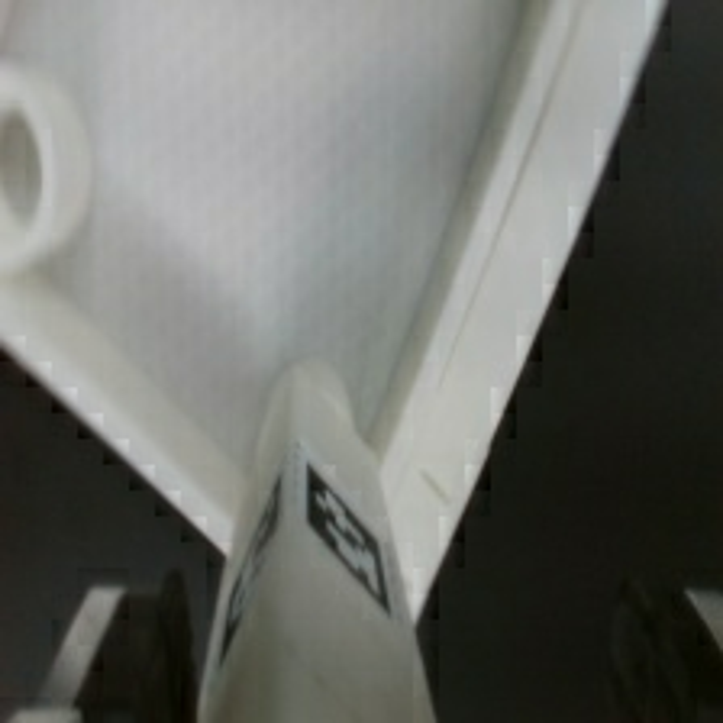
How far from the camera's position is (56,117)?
147 mm

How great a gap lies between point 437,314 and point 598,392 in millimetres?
77

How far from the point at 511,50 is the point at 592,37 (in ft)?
0.096

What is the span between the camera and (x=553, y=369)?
19.3 centimetres

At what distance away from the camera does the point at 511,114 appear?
0.155 meters

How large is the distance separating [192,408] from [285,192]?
0.177 ft

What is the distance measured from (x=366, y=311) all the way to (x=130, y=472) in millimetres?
90

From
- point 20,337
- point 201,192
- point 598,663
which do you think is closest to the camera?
point 20,337

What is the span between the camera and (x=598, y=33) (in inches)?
5.98

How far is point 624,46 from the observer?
153 millimetres

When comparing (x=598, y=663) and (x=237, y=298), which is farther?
(x=598, y=663)

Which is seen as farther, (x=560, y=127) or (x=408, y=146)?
(x=408, y=146)

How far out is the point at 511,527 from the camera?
20.0cm

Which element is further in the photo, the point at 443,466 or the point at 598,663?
the point at 598,663

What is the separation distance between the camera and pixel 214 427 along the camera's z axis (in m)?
0.181

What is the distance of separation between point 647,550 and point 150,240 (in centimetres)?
20.1

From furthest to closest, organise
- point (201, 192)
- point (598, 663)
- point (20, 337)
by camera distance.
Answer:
point (598, 663) → point (201, 192) → point (20, 337)

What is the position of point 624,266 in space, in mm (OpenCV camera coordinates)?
(96, -19, 191)

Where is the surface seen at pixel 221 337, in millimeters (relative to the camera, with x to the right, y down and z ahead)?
(-51, -4, 178)

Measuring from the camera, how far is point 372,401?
0.609 ft

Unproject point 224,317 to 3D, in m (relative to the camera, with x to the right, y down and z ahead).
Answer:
(-0.049, -0.007, 0.177)

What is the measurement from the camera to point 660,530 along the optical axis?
207 millimetres

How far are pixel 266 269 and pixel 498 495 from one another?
0.100m
